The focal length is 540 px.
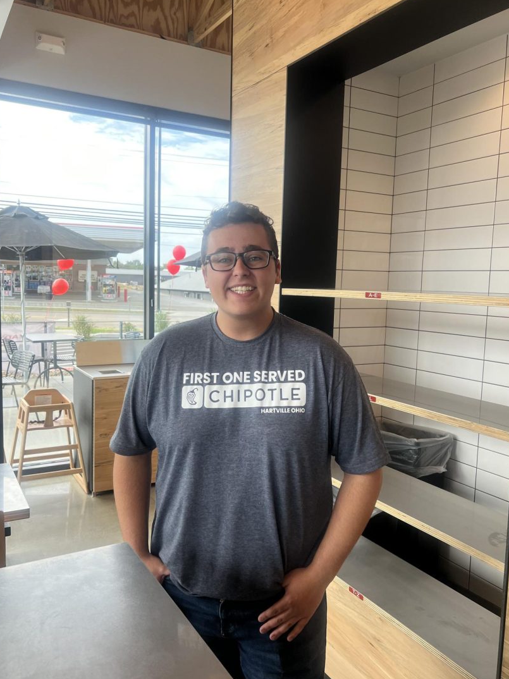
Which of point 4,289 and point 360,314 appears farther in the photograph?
point 4,289

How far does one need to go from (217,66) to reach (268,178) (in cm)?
284

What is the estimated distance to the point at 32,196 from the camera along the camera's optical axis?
13.9 ft

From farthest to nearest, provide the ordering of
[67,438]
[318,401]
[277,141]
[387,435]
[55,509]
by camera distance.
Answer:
[67,438]
[55,509]
[387,435]
[277,141]
[318,401]

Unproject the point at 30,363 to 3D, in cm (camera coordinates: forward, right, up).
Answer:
(447, -186, -20)

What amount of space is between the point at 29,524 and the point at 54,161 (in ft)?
8.96

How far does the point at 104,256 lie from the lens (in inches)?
179

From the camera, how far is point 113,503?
12.9 ft

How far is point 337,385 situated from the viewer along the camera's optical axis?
1.29 metres

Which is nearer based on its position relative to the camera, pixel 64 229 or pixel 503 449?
pixel 503 449

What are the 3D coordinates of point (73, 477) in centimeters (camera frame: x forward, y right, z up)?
(451, -152, -115)

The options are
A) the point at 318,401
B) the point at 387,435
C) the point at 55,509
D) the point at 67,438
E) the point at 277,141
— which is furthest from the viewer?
the point at 67,438

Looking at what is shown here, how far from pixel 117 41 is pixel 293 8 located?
104 inches

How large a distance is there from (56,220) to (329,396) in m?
3.72

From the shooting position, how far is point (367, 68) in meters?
2.15

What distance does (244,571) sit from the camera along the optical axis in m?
1.26

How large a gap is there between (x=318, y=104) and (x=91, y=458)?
9.87 feet

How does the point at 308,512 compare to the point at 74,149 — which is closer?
the point at 308,512

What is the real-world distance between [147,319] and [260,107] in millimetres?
2768

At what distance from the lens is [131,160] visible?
14.9 feet

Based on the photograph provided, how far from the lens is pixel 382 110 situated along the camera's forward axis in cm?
278

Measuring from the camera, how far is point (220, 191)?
4.99 m

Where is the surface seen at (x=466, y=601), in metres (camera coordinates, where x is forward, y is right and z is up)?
(2.08, 0.81, -1.00)
